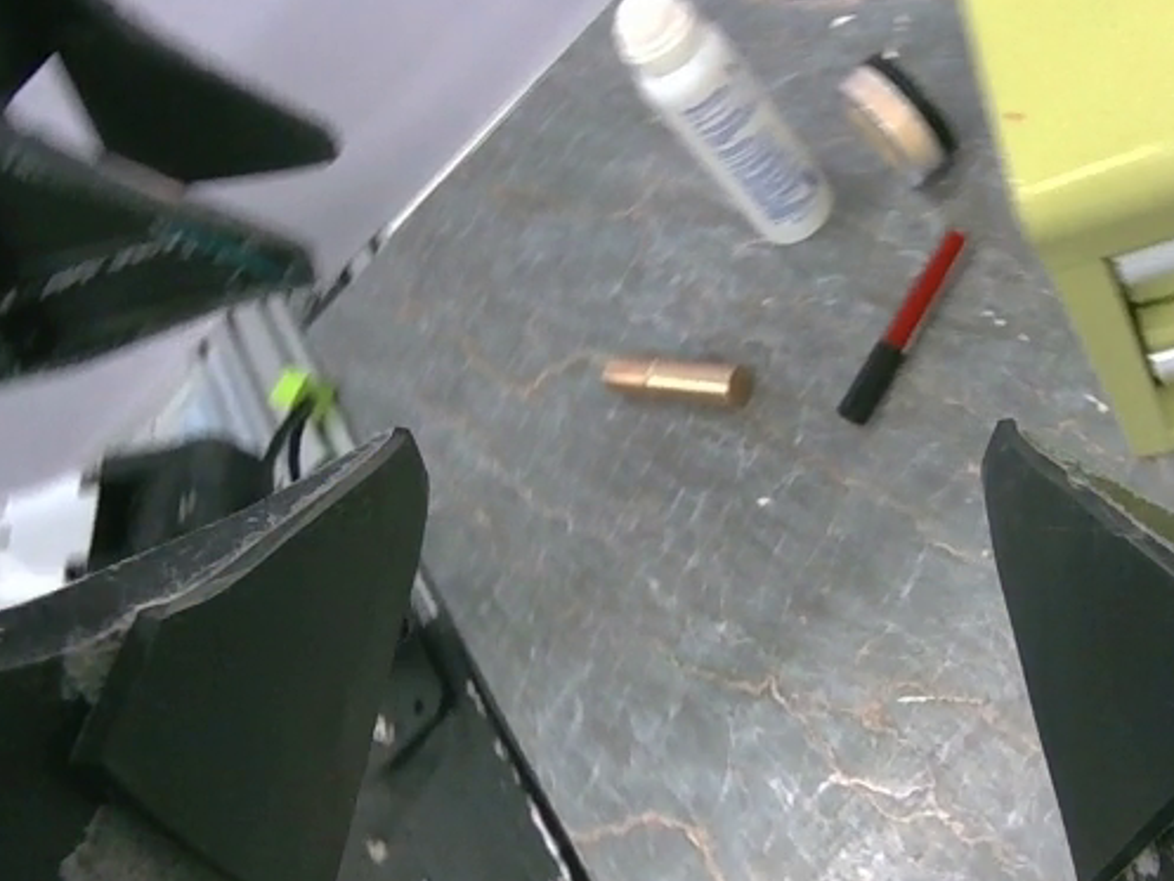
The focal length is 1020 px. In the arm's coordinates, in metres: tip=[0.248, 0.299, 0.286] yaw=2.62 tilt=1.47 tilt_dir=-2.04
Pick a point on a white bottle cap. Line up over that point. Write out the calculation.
White bottle cap: at (653, 17)
Going straight down, the gripper lands at: (1093, 760)
Error right in the image ≈ -0.092 m
Error up in the image ≈ 0.272 m
Image right, in the arm's axes = (cos(yaw), sin(yaw)) = (cos(2.62), sin(2.62)) = (-0.867, 0.498)
Image up, in the arm's axes = (-sin(yaw), cos(yaw)) = (-0.498, -0.867)
Move = error right × image right + error up × image up = -0.092 × (-0.867, 0.498) + 0.272 × (-0.498, -0.867) = (-0.056, -0.282) m
New position = tip + move = (0.248, 0.299) + (-0.056, -0.282) = (0.192, 0.017) m
Distance to move = √((-0.056)² + (-0.282)²) = 0.288 m
Lined up before the move (within 0.02 m)? 0.288 ≥ 0.02, so no
